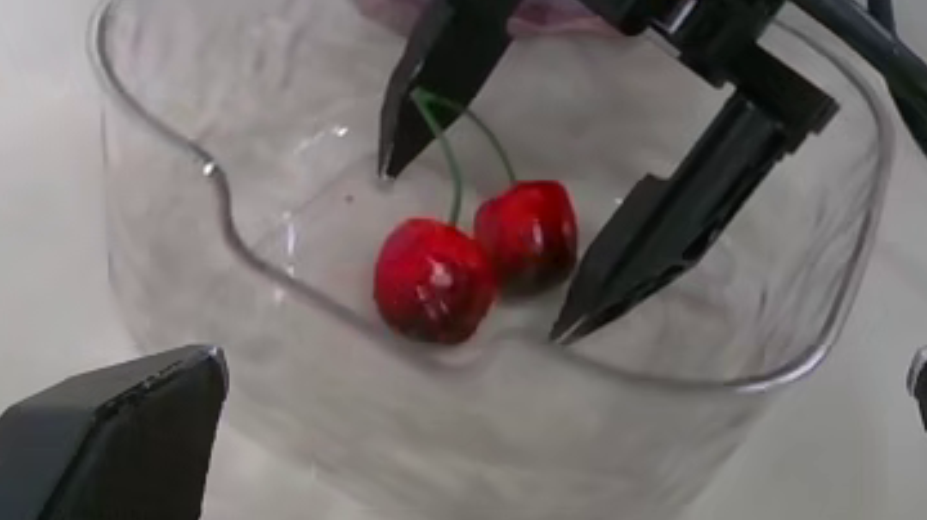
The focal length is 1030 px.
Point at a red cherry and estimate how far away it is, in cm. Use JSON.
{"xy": [433, 276], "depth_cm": 24.8}
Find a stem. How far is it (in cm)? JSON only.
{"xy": [415, 96], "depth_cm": 27.9}
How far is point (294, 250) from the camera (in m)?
0.272
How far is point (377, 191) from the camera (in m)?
0.295
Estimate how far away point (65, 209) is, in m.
0.257
